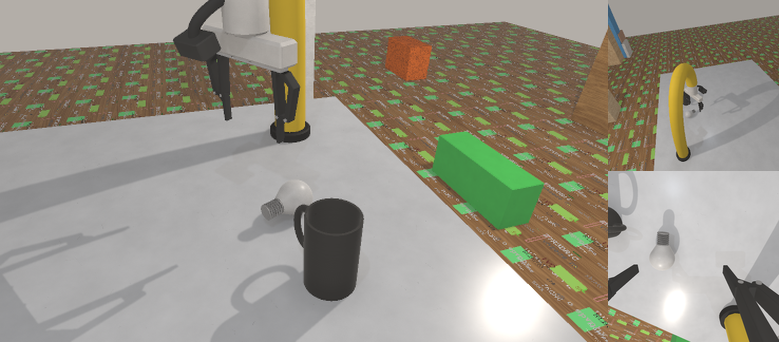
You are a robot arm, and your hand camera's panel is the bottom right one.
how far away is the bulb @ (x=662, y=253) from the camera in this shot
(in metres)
0.22 m or so.
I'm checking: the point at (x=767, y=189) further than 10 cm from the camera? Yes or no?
Yes
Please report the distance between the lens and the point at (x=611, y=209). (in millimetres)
That's 237 mm.
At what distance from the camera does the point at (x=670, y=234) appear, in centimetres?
Maybe 26 cm.
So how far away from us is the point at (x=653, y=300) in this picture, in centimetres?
32 cm, roughly.
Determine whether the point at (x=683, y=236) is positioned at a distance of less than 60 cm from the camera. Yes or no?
Yes
